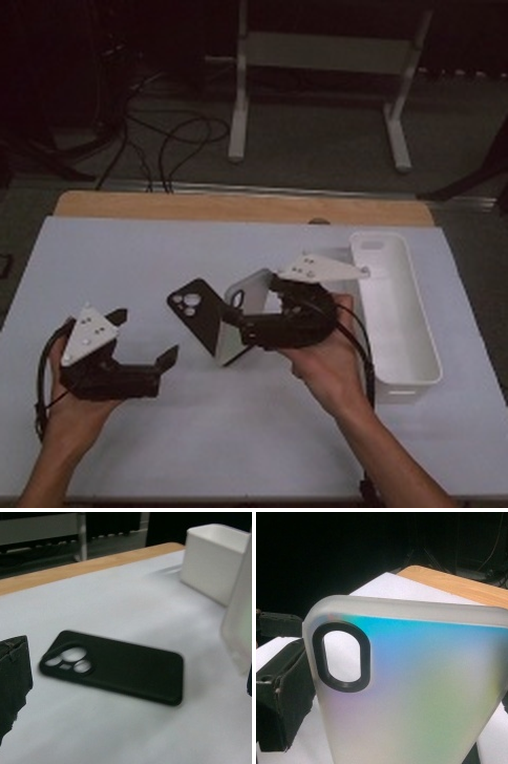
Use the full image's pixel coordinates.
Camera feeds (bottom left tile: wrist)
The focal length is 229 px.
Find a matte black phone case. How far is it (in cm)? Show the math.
Pixel: (115, 666)
Endpoints: (49, 649), (183, 681)
Span in the image = √((183 − 49)² + (681 − 649)²) = 138 px
Actual span ≈ 16.0 cm
Depth = focal length × actual span ÷ span in the image = 229 × 16.0 ÷ 138 = 26.6 cm
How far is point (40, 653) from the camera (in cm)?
28.6
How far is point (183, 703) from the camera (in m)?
0.244
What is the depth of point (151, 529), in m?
1.471
